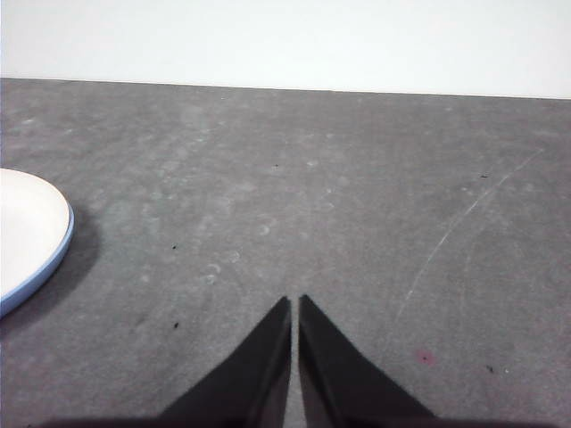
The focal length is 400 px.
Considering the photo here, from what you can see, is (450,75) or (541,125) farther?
(450,75)

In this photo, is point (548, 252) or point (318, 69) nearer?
point (548, 252)

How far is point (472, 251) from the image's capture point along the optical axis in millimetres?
332

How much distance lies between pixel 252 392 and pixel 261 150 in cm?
43.4

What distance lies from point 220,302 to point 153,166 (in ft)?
0.77

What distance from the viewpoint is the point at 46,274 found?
0.28m

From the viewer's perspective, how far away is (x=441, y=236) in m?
0.35

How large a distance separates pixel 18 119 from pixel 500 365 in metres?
0.65

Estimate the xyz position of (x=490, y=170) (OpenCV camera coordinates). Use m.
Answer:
(0.220, -0.047, 0.451)

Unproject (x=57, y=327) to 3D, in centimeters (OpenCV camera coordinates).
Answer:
(-15.2, 7.4, 26.1)

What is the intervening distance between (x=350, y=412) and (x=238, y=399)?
0.064 ft

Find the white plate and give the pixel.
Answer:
(26, 230)

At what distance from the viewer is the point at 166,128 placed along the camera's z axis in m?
0.54

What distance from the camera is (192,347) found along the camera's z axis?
249 millimetres

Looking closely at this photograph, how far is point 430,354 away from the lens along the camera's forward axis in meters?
0.25

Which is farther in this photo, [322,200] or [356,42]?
[356,42]

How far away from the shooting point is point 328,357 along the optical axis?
0.09m

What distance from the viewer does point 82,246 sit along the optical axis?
1.088 feet
